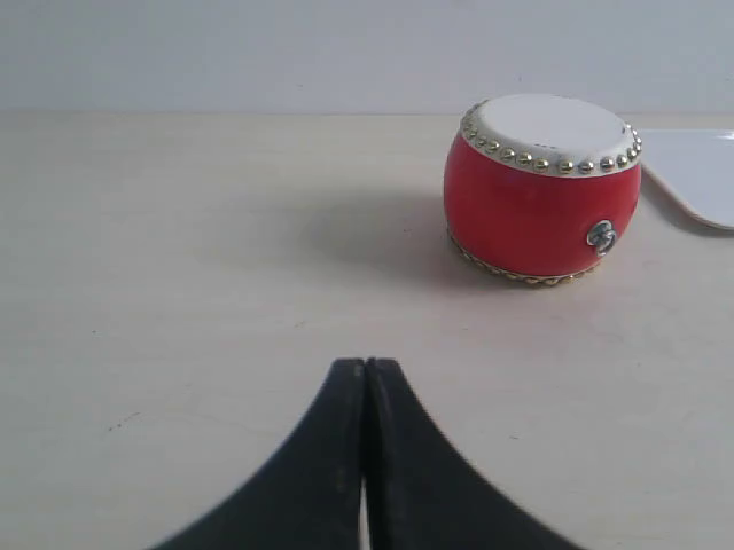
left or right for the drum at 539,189 right
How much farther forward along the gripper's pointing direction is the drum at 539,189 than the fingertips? approximately 24.5cm
